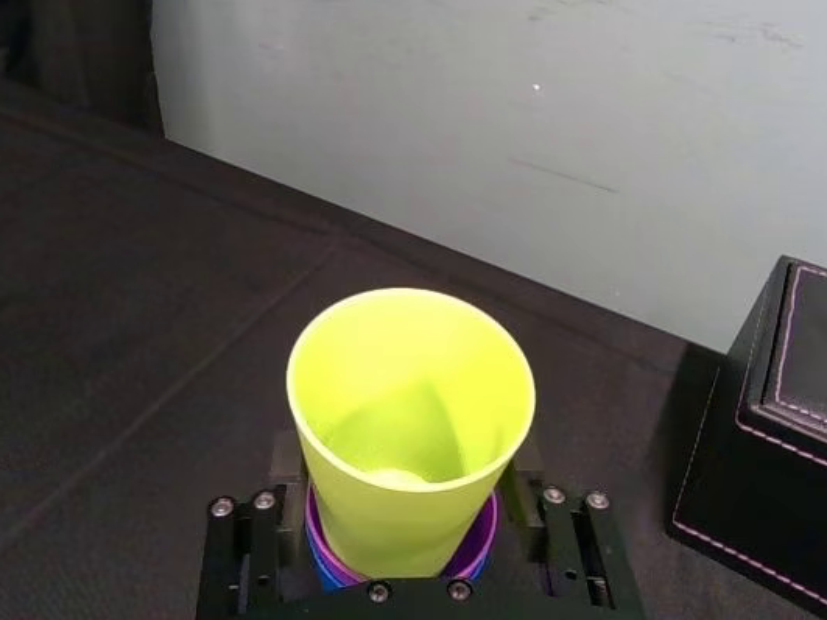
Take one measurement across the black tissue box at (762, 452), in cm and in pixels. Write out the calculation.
Actual size ≈ 13.5 cm
Edges: (762, 292), (762, 583)
Size in pixels = 583 − 292 = 291 px
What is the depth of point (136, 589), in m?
0.266
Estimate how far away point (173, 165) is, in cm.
56.3
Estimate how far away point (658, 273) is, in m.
0.667
